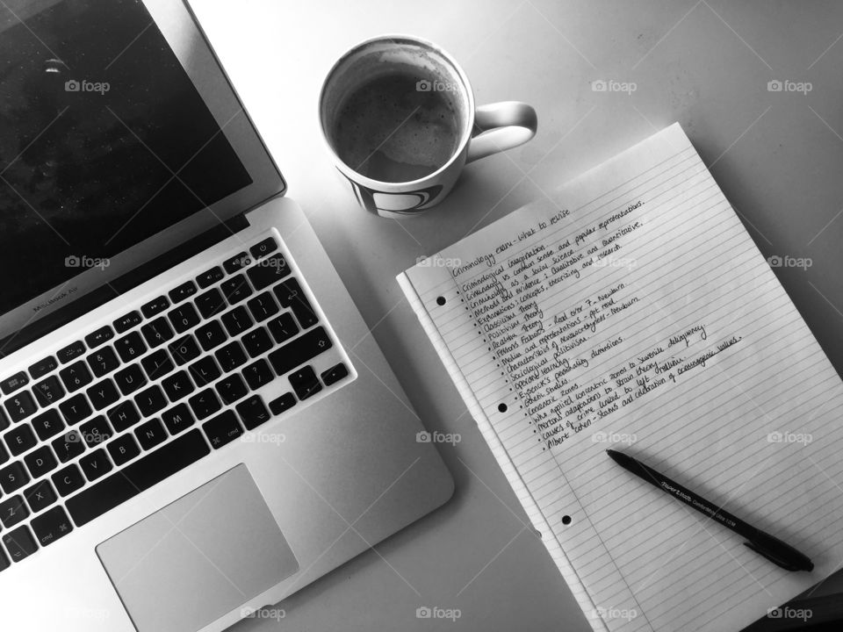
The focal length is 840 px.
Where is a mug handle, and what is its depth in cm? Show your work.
Pixel: (500, 128)
Opposite edges: (468, 147), (533, 109)
Size in the image = √((533 − 468)² + (147 − 109)²) = 75 px
Real size ≈ 4.3 cm
Distance from the camera = focal length × real size ÷ size in the image = 840 × 4.3 ÷ 75 = 48.2 cm
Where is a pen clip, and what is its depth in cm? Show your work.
Pixel: (771, 556)
Opposite edges: (744, 542), (799, 570)
Size in the image = √((799 − 744)² + (570 − 542)²) = 62 px
Real size ≈ 3.7 cm
Distance from the camera = focal length × real size ÷ size in the image = 840 × 3.7 ÷ 62 = 50.1 cm
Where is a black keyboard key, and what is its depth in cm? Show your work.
Pixel: (136, 477)
Opposite edges: (71, 515), (203, 440)
Size in the image = √((203 − 71)² + (515 − 440)²) = 152 px
Real size ≈ 9.2 cm
Distance from the camera = focal length × real size ÷ size in the image = 840 × 9.2 ÷ 152 = 50.8 cm
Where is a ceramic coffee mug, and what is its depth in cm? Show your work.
Pixel: (401, 132)
Opposite edges: (319, 105), (524, 142)
Size in the image = √((524 − 319)² + (142 − 105)²) = 208 px
Real size ≈ 12.2 cm
Distance from the camera = focal length × real size ÷ size in the image = 840 × 12.2 ÷ 208 = 49.3 cm
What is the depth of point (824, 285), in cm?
54.3
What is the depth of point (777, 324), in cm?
52.3
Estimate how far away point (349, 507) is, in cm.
51.5
